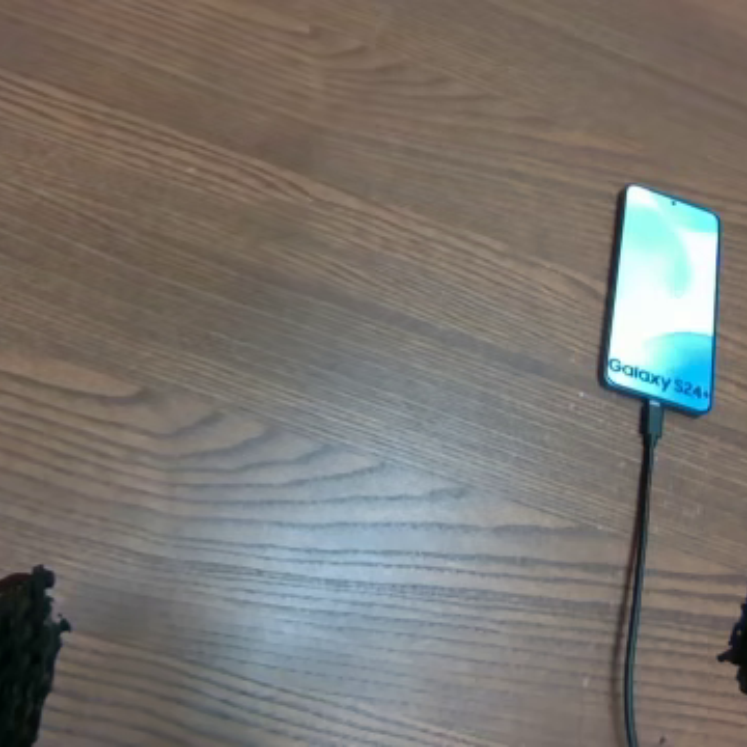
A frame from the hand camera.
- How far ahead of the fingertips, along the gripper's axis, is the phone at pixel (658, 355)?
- About 13 in
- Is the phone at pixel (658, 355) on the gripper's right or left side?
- Right
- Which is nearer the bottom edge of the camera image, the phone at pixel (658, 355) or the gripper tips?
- The gripper tips
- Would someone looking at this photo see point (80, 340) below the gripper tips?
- No
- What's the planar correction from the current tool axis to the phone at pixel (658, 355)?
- 7 in to the right, then 4 in down
